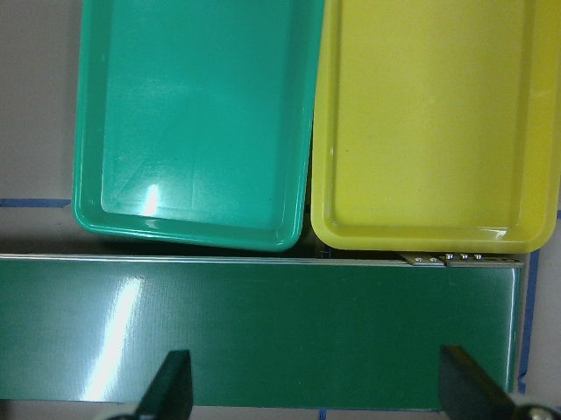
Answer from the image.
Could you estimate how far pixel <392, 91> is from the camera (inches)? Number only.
17.8
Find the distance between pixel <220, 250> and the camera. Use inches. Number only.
18.3
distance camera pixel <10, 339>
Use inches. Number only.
16.4
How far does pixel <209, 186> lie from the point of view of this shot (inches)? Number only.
18.2
